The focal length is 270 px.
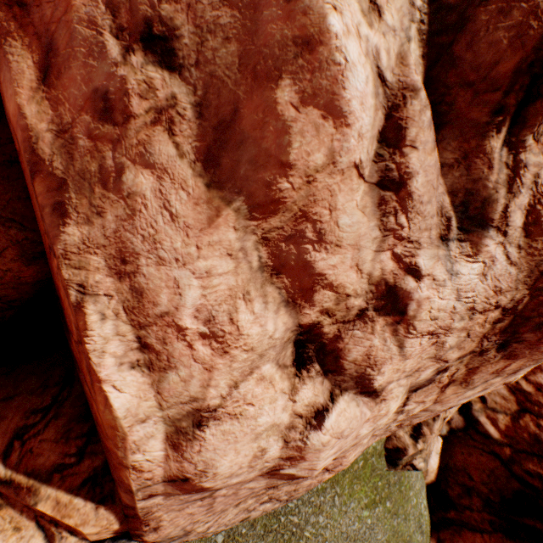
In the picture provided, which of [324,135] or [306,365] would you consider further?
[306,365]

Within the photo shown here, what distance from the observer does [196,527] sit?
9.70ft

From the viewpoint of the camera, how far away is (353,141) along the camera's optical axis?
145 centimetres

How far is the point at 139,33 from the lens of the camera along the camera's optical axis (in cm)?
154

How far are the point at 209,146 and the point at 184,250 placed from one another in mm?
625

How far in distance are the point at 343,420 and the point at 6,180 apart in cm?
321

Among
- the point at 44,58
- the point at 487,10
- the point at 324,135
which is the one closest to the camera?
the point at 324,135

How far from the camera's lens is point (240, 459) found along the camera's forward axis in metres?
2.01

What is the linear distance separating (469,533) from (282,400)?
6038 millimetres

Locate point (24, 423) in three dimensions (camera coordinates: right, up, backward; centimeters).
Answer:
(-225, -138, -246)

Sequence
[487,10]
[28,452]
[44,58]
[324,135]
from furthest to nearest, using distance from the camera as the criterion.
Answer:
[28,452] > [44,58] > [487,10] > [324,135]

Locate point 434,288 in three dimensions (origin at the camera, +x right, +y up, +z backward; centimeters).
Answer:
(113, -12, -189)

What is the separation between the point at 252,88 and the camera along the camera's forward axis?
4.80ft

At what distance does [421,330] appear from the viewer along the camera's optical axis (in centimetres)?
200

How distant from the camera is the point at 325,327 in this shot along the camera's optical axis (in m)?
1.96

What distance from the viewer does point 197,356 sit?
1749 millimetres

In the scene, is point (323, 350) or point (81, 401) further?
point (81, 401)

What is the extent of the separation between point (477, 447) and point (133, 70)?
7742 millimetres

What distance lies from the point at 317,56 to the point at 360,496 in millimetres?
5330

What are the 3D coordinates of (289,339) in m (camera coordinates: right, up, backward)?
(0.13, -0.49, -1.94)

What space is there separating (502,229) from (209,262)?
6.65 feet

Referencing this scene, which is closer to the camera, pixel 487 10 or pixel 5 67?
pixel 487 10

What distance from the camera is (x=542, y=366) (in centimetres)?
584
